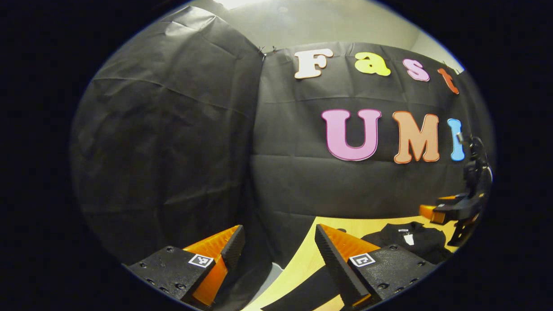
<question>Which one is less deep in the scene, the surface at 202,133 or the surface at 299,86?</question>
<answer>the surface at 202,133</answer>
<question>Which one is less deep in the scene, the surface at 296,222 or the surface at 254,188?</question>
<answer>the surface at 296,222</answer>
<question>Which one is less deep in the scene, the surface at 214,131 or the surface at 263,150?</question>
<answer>the surface at 214,131</answer>
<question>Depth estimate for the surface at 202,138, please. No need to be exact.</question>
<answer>0.47 m</answer>
